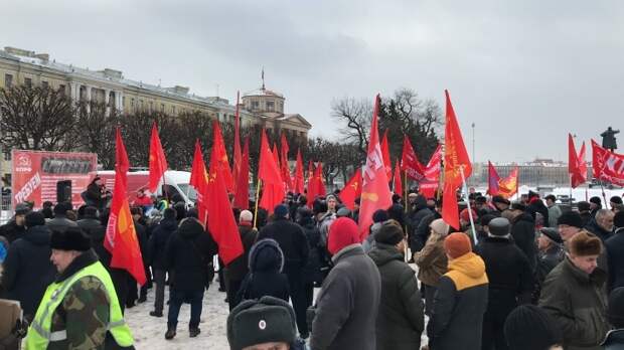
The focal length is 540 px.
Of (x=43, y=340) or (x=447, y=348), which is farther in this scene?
(x=447, y=348)

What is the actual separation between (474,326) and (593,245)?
1.21 meters

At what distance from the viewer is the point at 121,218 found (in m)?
6.83

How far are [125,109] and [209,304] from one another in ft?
227

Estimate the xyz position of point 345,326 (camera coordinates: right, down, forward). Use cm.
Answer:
(24, 110, 391)

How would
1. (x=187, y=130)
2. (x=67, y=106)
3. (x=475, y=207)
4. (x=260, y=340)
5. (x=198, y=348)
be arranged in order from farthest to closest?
(x=187, y=130), (x=67, y=106), (x=475, y=207), (x=198, y=348), (x=260, y=340)

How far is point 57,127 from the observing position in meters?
34.1

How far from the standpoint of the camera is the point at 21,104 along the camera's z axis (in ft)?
107

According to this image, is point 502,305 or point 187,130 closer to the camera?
point 502,305

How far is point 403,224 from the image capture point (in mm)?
11047

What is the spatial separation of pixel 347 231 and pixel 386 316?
89 cm

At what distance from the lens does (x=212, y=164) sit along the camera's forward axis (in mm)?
8656

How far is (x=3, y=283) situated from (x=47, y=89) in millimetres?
33394

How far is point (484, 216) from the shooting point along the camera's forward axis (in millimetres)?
7816

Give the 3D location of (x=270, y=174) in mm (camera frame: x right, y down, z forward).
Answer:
(-782, -9, 10094)

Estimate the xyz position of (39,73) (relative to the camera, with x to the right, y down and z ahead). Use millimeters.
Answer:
(-32742, -12165, 64875)

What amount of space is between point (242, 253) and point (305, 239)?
89cm

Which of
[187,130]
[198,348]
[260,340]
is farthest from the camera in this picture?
[187,130]

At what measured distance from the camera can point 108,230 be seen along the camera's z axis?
697cm

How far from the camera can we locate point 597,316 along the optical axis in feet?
12.3

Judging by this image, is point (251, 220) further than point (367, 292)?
Yes

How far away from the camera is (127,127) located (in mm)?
43094

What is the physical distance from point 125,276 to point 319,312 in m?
4.20
